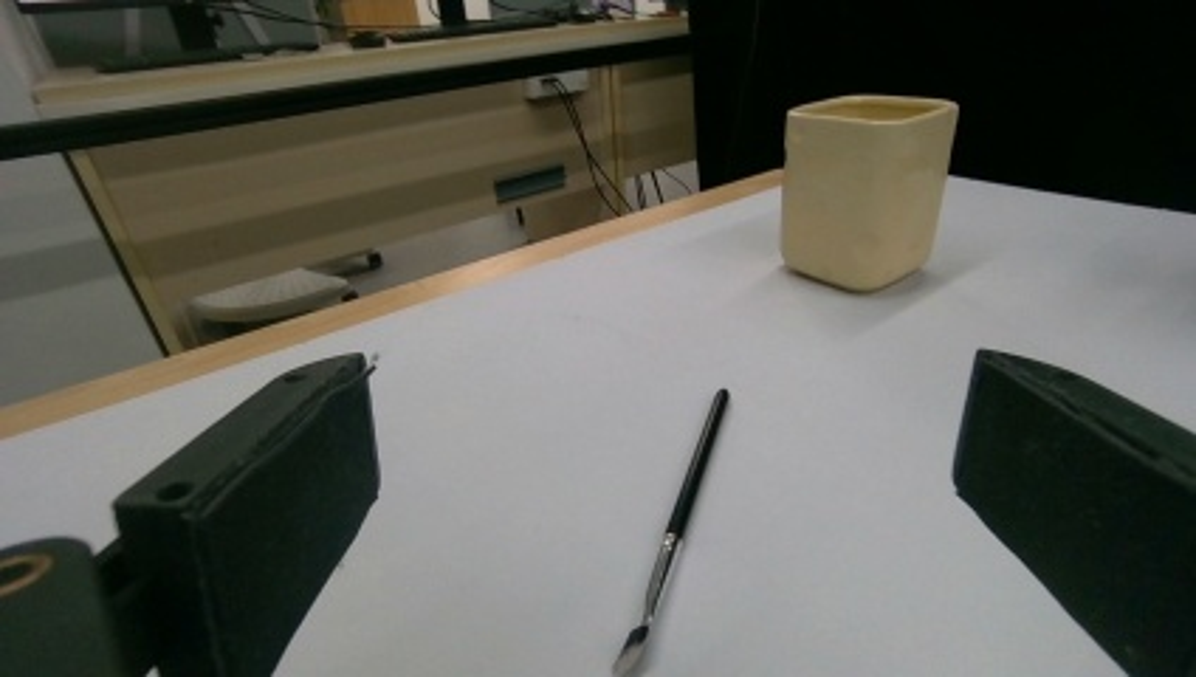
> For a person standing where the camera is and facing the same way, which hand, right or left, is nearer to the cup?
right
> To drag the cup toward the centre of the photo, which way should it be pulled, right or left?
left
